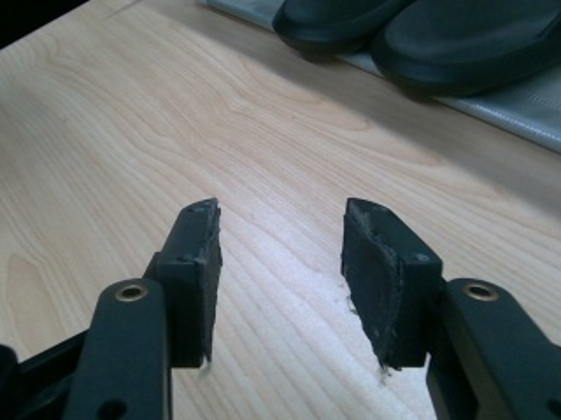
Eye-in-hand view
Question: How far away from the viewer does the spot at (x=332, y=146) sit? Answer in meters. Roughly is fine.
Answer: 0.24 meters

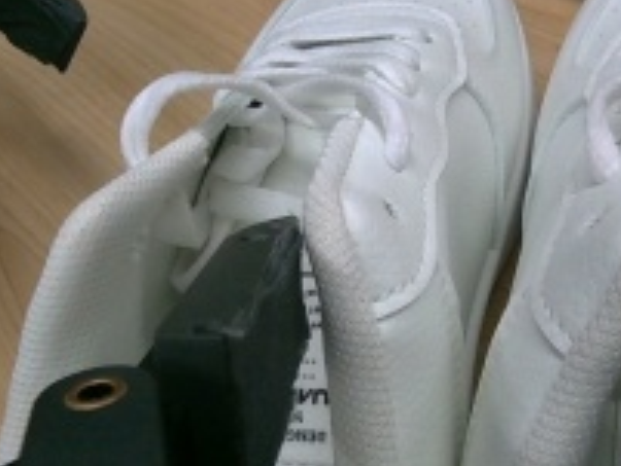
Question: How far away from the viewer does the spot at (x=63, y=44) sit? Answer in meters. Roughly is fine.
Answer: 0.22 meters

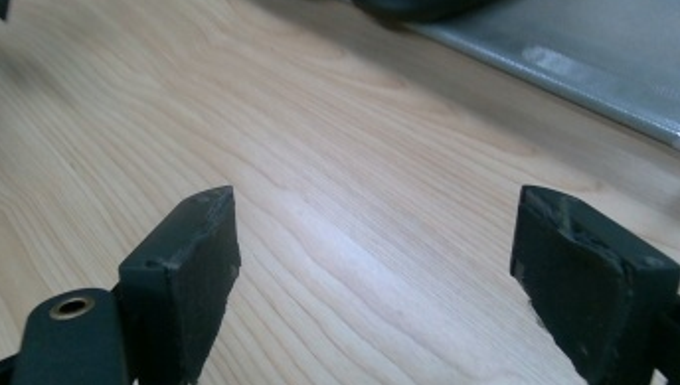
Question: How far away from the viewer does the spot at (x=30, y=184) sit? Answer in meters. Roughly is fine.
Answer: 0.26 meters

